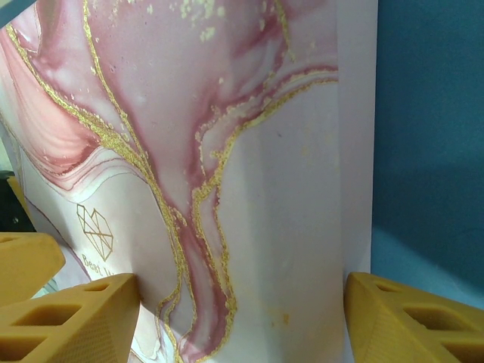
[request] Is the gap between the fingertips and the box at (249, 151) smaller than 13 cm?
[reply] yes
